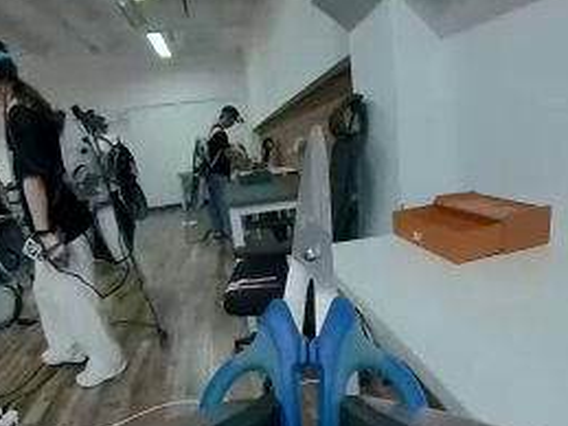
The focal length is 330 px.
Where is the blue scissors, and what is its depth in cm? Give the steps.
Location: (290, 343)
Opposite edges: (258, 322), (421, 389)
Apparent size = sqrt((421 - 258)**2 + (389 - 322)**2) = 176 px
Actual size ~ 6.1 cm
Distance from the camera = focal length * actual size / apparent size = 330 * 6.1 / 176 = 11.4 cm
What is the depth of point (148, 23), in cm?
382.6
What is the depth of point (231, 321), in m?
2.05
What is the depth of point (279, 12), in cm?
291.1
